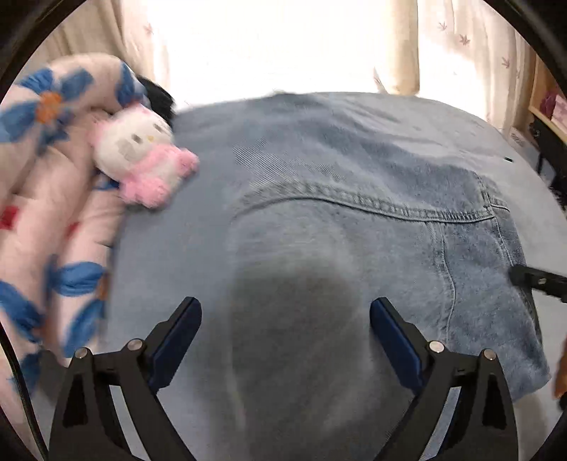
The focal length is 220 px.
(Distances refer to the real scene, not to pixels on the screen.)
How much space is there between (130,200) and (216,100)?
0.569 m

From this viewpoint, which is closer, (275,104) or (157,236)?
(157,236)

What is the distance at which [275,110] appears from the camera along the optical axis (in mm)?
584

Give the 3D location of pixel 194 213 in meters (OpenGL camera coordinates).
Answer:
(-0.151, 0.046, -0.352)

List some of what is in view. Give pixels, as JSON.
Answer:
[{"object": "blue-grey bed", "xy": [461, 135]}, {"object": "floral blanket", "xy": [43, 199]}]

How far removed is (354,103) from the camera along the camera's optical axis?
0.582 metres

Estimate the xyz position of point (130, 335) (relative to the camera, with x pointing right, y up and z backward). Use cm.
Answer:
(-21.7, -13.8, -23.4)

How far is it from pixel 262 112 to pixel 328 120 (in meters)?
0.209

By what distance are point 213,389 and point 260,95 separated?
34.35 inches

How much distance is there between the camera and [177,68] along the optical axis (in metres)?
0.526

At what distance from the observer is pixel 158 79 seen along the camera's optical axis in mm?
540

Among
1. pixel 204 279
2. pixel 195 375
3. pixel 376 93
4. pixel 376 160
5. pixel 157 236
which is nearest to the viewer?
pixel 195 375

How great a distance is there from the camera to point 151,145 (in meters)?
0.326

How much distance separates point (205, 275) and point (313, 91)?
77.7 cm

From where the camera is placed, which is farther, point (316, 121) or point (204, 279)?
point (316, 121)

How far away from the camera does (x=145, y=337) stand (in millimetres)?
233

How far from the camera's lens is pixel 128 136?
28.8 centimetres

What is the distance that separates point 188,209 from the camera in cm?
35.9
